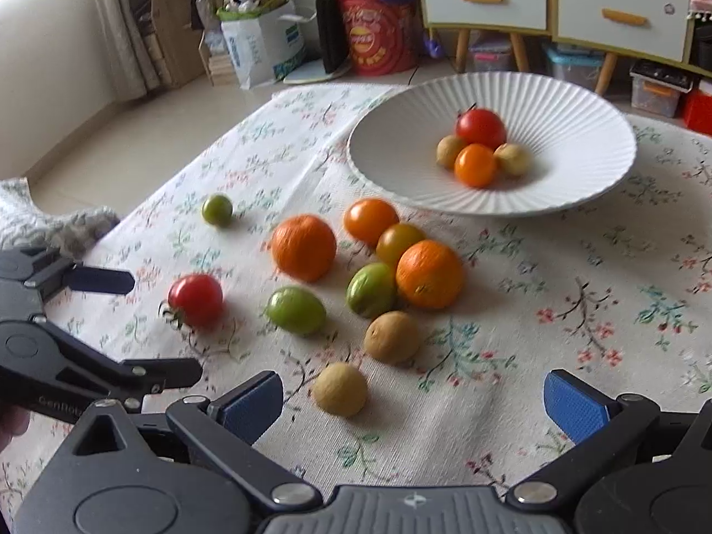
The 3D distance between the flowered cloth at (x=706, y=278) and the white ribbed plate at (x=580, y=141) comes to 13.9 centimetres.
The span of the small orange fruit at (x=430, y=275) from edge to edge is 3.7 centimetres.
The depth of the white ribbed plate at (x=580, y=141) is 28.4 centimetres.
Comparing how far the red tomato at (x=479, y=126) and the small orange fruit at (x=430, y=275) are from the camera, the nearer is the small orange fruit.
